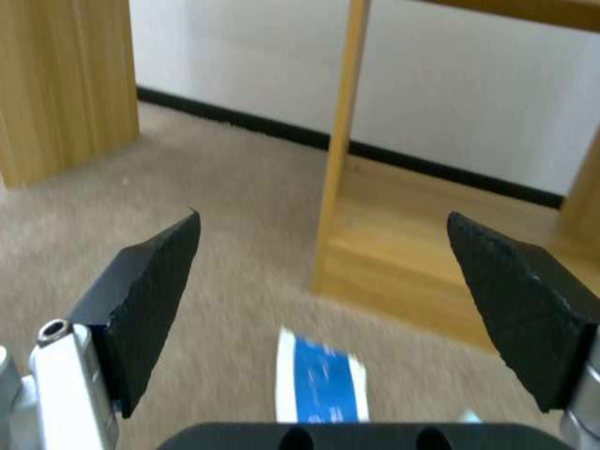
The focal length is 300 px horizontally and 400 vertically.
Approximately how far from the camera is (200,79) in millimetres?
1210

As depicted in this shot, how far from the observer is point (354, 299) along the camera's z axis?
0.576 metres

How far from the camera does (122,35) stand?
905 millimetres

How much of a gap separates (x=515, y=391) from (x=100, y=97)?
3.684 feet

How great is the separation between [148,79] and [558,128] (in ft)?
4.995

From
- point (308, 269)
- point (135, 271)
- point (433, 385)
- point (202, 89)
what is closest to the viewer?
point (135, 271)

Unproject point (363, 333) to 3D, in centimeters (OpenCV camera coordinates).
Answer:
(11.5, 15.1, 55.9)

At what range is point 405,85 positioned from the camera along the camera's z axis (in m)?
1.049

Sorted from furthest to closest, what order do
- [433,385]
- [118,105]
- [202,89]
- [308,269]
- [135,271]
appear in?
[202,89] > [118,105] > [308,269] > [433,385] > [135,271]

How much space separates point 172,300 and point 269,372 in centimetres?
40.4

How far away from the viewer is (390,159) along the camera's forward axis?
3.729ft

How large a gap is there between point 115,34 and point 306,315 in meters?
0.833

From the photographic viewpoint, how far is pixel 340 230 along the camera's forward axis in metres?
0.581

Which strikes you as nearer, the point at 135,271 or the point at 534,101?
the point at 135,271

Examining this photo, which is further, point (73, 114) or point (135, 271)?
point (73, 114)

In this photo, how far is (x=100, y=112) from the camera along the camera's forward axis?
881 millimetres

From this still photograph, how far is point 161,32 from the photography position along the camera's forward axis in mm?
1189

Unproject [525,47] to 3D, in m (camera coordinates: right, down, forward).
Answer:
(0.699, -0.412, 0.936)

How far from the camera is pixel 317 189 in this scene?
3.078 feet

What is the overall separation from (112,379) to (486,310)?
0.370 ft

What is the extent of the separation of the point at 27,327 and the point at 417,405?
60.9cm

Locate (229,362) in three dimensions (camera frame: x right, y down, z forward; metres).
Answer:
(-0.112, 0.164, 0.476)

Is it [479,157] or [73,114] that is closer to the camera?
[73,114]
